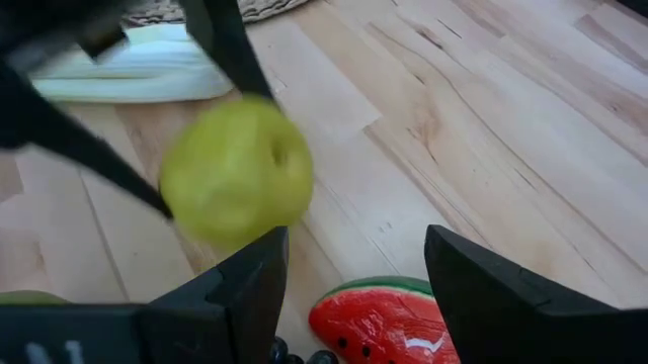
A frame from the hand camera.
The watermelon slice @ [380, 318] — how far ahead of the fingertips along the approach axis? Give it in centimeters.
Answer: ~4.0 centimeters
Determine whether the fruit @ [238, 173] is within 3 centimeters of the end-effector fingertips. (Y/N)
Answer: N
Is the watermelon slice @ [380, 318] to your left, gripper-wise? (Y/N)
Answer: N
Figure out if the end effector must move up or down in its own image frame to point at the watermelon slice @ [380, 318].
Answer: down
